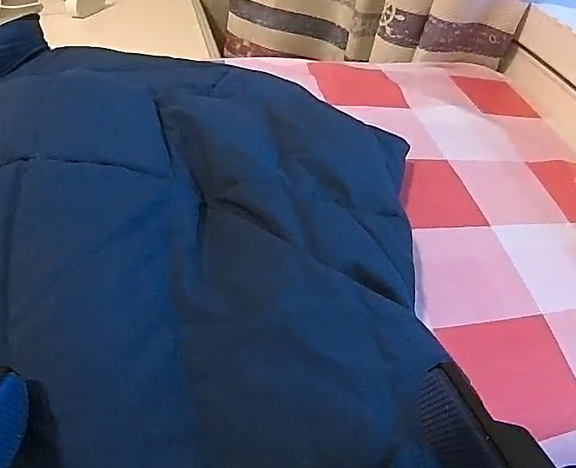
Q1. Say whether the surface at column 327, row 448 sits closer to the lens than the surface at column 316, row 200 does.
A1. yes

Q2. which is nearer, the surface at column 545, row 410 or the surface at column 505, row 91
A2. the surface at column 545, row 410

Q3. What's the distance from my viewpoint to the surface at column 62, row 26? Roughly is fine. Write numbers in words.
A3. seventy-three centimetres

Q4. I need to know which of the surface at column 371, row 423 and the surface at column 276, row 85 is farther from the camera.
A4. the surface at column 276, row 85

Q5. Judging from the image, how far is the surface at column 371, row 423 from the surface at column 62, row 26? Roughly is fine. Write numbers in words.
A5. eighty centimetres

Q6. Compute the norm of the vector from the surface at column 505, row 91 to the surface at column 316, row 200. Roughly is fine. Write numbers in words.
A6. twenty-seven centimetres

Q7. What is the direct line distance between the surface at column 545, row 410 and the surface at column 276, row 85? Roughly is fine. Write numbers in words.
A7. nineteen centimetres

